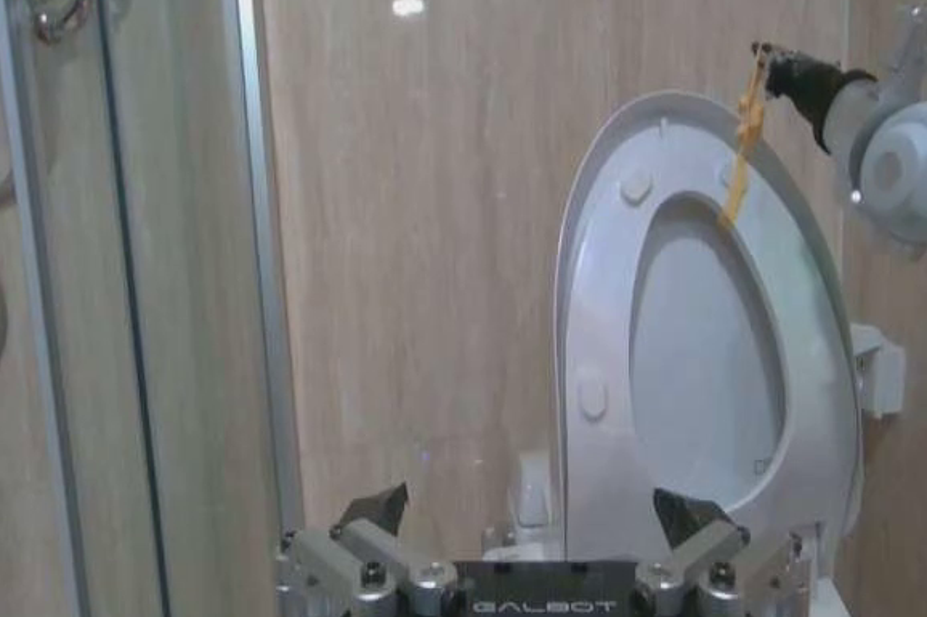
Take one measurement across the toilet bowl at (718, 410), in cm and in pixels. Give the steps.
Actual span ≈ 38.4 cm
Edges: (558, 432), (857, 392)
Span in the image = √((857 − 558)² + (432 − 392)²) = 302 px
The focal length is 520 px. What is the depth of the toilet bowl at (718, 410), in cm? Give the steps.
Distance = focal length × actual span ÷ span in the image = 520 × 38.4 ÷ 302 = 66.1 cm
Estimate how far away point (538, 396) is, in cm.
98.0
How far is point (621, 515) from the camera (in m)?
0.64
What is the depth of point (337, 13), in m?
0.88
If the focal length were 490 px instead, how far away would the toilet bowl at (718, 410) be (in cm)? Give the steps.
Distance = focal length × actual span ÷ span in the image = 490 × 38.4 ÷ 302 = 62.3 cm
